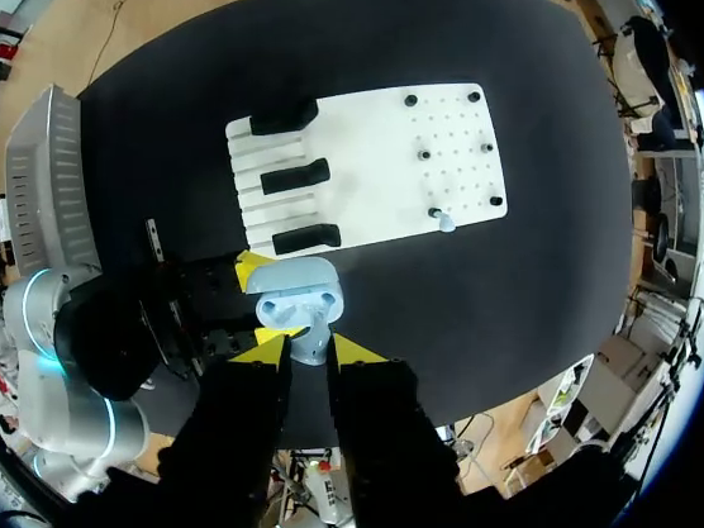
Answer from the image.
Work out how far the spot at <327, 74> is from the camera's viewpoint. (in metres) Leave out the unit. 0.231
Work out how far the spot at <188, 52> is from the camera's viewpoint. (in metres) Leave out the unit. 0.207
Work out how far the spot at <510, 288> is from the camera's viewpoint. (in metres) Leave out the unit. 0.306
Work out how far the spot at <513, 414> is from the camera's viewpoint. (in metres) Leave out the unit. 1.250
Work out how far the spot at <139, 391> is from the camera's viewpoint. (in metres) Leave out the unit. 0.327
